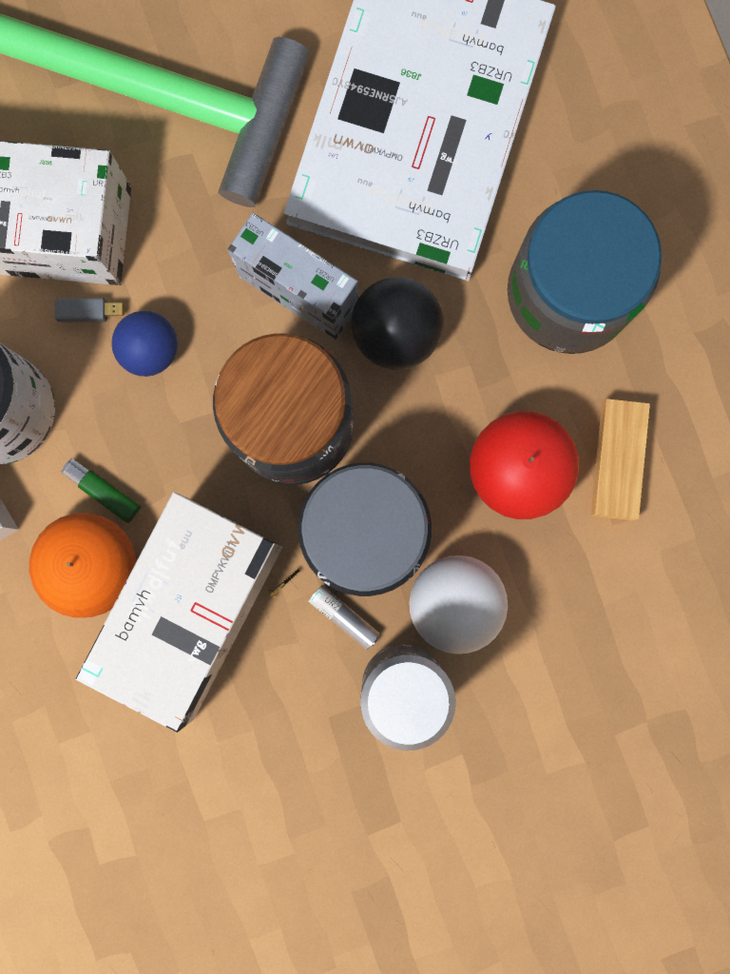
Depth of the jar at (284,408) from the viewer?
72.9 centimeters
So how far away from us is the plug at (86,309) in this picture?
85.0 centimeters
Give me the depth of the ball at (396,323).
80.2 centimeters
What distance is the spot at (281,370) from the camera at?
73.0 centimeters
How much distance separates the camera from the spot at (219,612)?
77.5 centimeters
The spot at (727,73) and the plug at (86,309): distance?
46.3 centimeters
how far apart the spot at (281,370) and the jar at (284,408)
2.2 centimeters
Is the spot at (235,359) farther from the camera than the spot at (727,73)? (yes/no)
No
